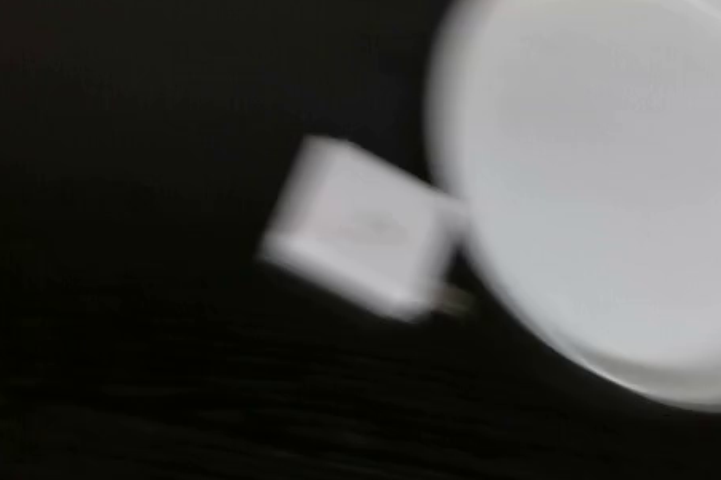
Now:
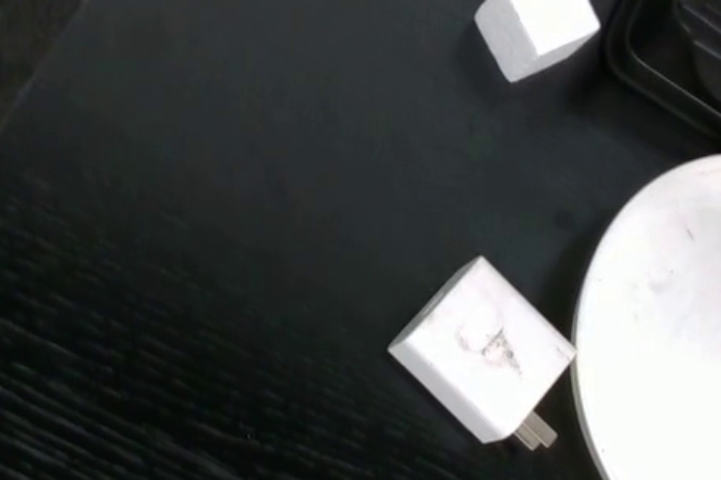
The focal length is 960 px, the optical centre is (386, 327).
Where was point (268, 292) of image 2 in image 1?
[144, 239]
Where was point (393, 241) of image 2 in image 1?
[255, 149]
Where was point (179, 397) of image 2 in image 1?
[86, 368]
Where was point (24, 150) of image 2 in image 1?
out of view
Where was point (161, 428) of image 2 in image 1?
[78, 403]
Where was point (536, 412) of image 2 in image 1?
[446, 276]
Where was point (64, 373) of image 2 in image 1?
out of view
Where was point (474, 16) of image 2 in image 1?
out of view
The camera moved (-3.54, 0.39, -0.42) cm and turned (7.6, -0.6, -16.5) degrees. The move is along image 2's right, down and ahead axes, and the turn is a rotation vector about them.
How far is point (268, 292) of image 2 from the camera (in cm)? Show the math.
Same point in image 1: (144, 239)
Lens distortion: small
With the camera's turn undone = (144, 239) rotated by (-7.6, 0.6, 16.5) degrees = (173, 302)
Disparity in x = 173 - 268 = -95 px
Pixels from centre = 173 - 386 = -213 px
Depth = (focal length * move right - pixels from centre * move ahead) / disparity = (960 * (-3.54) - (-213) * (-0.42)) / (-95) = (-3398.4 - 89.46) / (-95) = -3487.86 / (-95) = 36.7 cm
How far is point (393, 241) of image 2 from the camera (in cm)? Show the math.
Same point in image 1: (255, 149)
Lens distortion: small
With the camera's turn undone = (255, 149) rotated by (-7.6, 0.6, 16.5) degrees = (304, 249)
Disparity in x = 304 - 393 = -89 px
Pixels from centre = 304 - 386 = -82 px
Depth = (focal length * move right - pixels from centre * move ahead) / disparity = (960 * (-3.54) - (-82) * (-0.42)) / (-89) = (-3398.4 - 34.44) / (-89) = -3432.84 / (-89) = 38.6 cm
